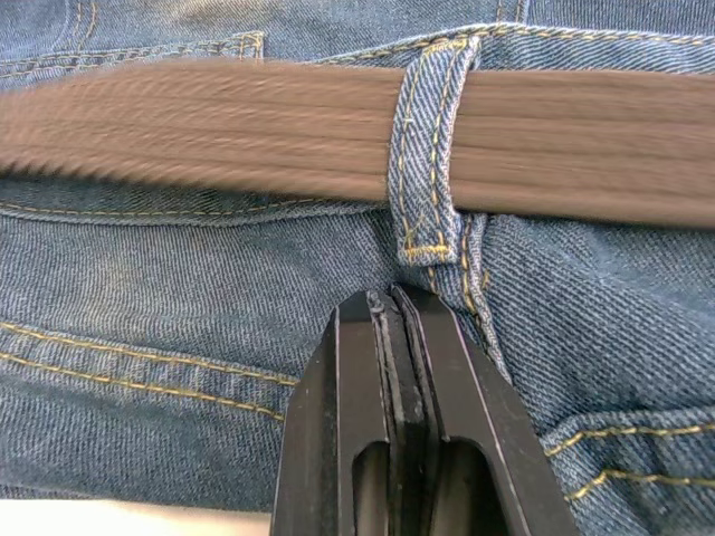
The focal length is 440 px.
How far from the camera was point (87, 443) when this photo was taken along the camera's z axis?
9.7cm

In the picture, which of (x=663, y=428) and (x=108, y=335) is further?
(x=108, y=335)

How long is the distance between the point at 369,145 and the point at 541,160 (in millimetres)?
36

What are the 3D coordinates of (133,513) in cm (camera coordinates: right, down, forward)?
(-5.0, 5.5, 9.7)

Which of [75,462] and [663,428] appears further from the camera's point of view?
[75,462]

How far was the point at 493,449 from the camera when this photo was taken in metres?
0.056

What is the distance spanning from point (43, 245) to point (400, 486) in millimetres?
113

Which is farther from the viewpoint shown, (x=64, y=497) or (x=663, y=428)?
(x=64, y=497)

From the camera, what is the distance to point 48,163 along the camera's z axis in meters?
0.112

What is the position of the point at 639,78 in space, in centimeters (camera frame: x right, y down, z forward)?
(6.1, -4.0, 9.5)

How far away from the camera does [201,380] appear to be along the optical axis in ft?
0.315

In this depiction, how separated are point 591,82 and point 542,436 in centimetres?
7.4

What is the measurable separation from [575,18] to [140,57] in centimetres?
12.8

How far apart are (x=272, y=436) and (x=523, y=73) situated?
95mm

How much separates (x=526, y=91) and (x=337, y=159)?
43mm

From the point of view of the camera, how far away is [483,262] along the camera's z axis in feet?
0.289

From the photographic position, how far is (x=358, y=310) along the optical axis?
0.262 ft

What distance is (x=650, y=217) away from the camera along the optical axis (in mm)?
88

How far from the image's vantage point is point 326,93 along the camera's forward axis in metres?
0.101

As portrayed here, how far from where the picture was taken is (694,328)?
7.5 centimetres

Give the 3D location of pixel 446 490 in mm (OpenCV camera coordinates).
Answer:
(12, 31, 60)
